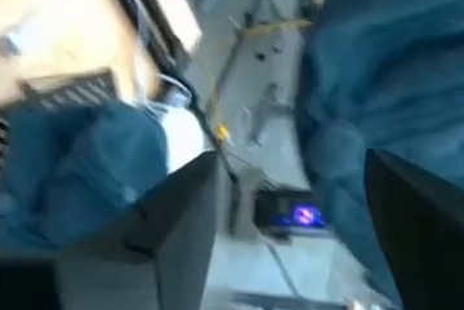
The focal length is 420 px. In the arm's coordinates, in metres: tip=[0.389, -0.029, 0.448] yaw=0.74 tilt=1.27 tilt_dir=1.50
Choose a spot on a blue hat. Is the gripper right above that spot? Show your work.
Blue hat: at (455, 13)
Going straight down, the gripper lands: left of the image
Gap right in the image: about 0.016 m
Gap up in the image: about 0.044 m
Image right, in the arm's axes = (cos(yaw), sin(yaw)) = (cos(0.74), sin(0.74)) = (0.738, 0.674)
Image up, in the arm's axes = (-sin(yaw), cos(yaw)) = (-0.674, 0.738)
Move = gap right * image right + gap up * image up = 0.016 * (0.738, 0.674) + 0.044 * (-0.674, 0.738) = (-0.018, 0.043) m
Target = tip + move = (0.389, -0.029) + (-0.018, 0.043) = (0.371, 0.014) m
Distance to move = sqrt((-0.018)^2 + 0.043^2) = 0.047 m
Lined up (within 0.02 m)? 0.047 >= 0.02, so no
